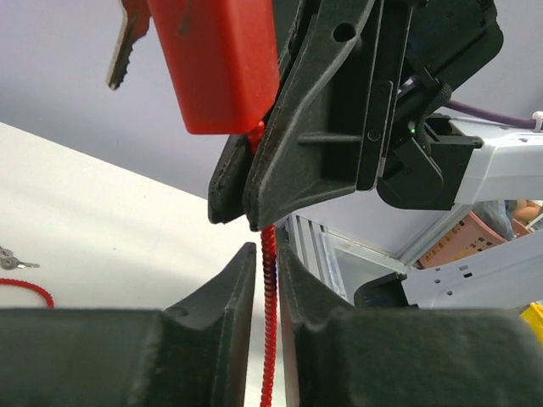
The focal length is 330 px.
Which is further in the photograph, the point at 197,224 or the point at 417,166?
the point at 197,224

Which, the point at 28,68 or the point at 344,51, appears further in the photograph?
the point at 28,68

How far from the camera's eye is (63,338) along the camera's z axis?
1.26 inches

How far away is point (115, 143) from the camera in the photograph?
1.858 feet

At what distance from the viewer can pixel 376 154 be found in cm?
14.7

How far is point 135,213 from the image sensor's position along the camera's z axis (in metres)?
0.474

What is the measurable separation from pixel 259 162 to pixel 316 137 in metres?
0.035

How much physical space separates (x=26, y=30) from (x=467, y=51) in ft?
1.824

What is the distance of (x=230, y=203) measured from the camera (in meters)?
0.093

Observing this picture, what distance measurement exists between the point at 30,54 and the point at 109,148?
16.8 centimetres

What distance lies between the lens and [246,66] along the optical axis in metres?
0.084

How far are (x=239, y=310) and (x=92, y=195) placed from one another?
1.491ft

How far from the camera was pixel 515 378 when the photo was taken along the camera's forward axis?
0.030m

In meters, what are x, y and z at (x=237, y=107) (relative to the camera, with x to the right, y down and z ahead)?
(-0.009, -0.027, 0.088)

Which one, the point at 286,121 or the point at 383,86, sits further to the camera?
the point at 383,86

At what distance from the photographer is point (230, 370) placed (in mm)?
62

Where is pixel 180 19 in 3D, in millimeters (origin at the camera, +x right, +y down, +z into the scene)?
(-22, -44, 76)

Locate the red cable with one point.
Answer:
(270, 339)
